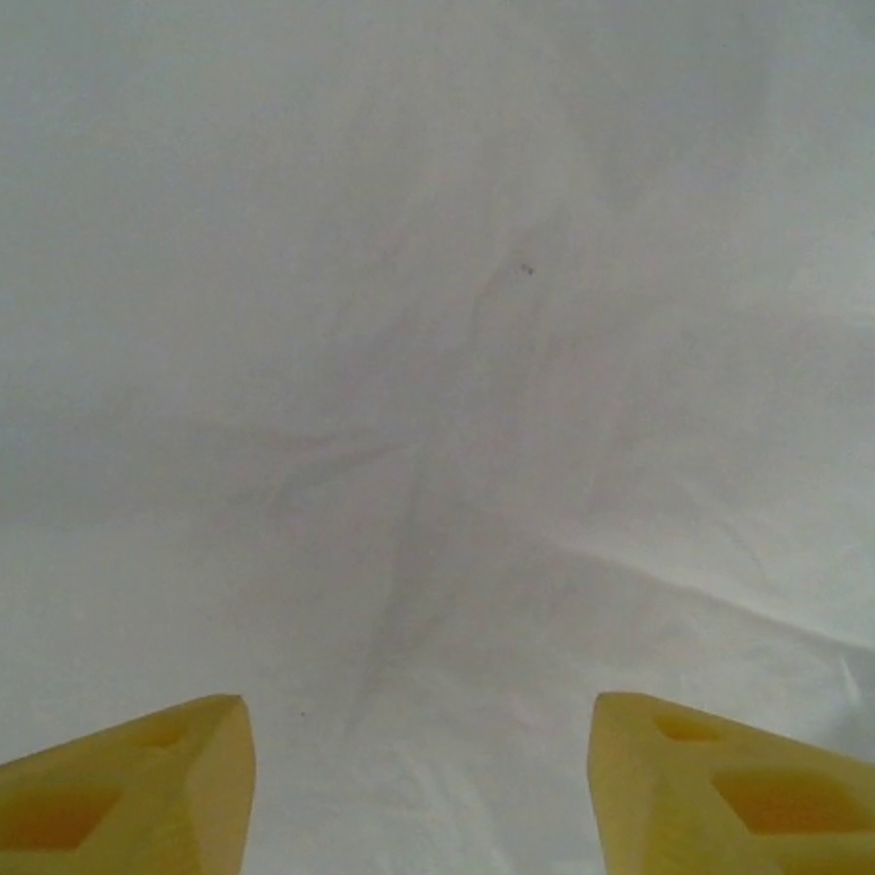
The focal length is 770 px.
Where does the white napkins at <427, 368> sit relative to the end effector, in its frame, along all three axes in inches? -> 0.1 inches to the right, then 1.0 inches up, then 2.3 inches forward.
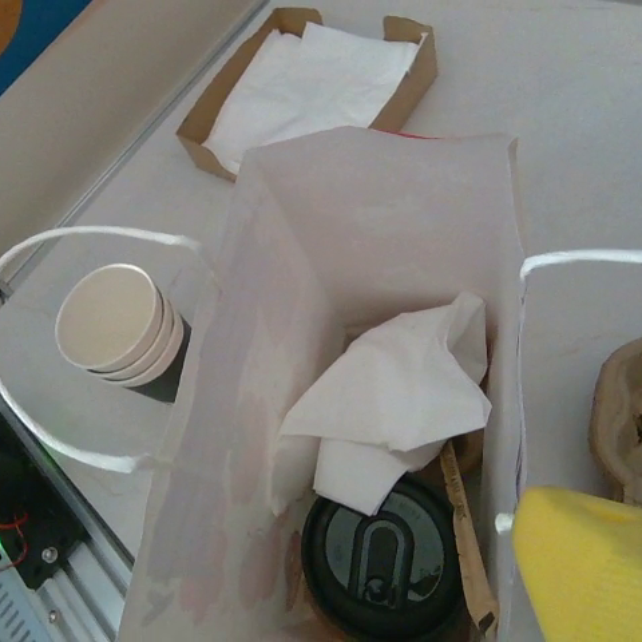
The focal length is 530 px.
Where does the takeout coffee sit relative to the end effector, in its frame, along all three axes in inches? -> 2.8 inches to the right, then 6.1 inches down, then 4.6 inches forward.
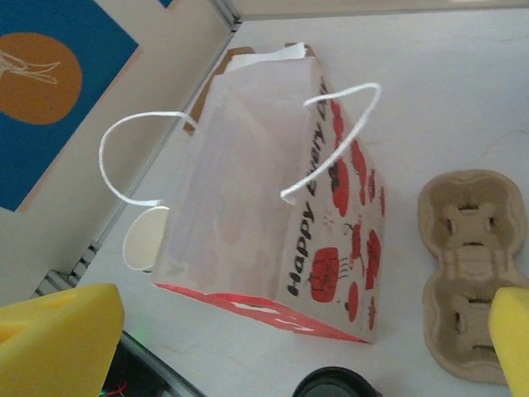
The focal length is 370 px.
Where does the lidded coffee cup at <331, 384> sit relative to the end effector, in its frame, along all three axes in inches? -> 0.9 inches to the right, then 9.3 inches down, then 5.3 inches forward.
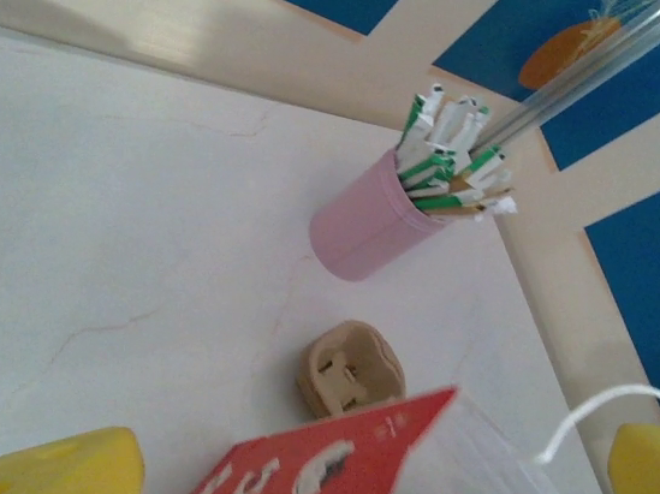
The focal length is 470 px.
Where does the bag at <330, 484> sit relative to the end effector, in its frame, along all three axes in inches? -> 0.8 inches to the left, then 4.6 inches down, then 3.5 inches forward.
